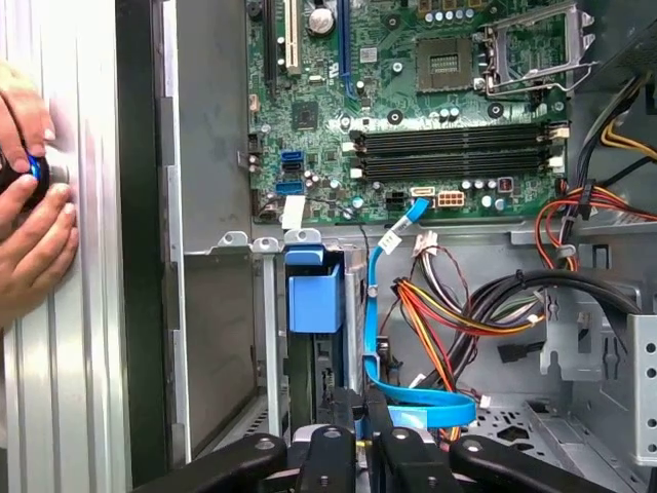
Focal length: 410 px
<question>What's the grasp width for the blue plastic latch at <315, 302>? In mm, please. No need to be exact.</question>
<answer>about 25 mm</answer>
